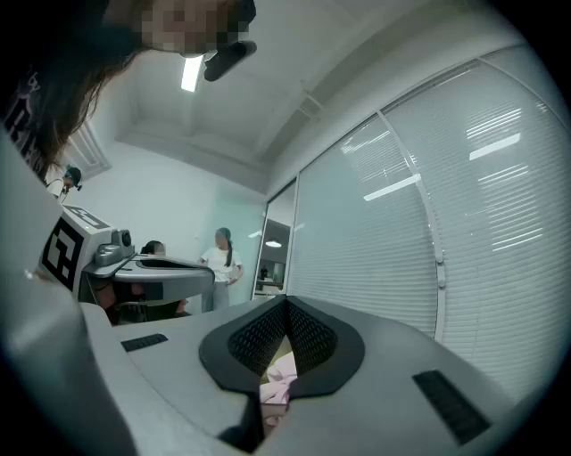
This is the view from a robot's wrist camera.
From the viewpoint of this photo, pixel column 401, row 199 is 57.7 cm away.
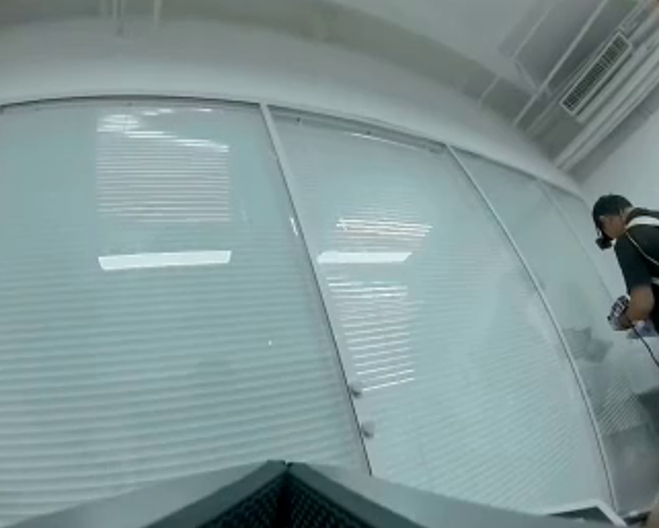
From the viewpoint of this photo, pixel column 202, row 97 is 113.9 cm away.
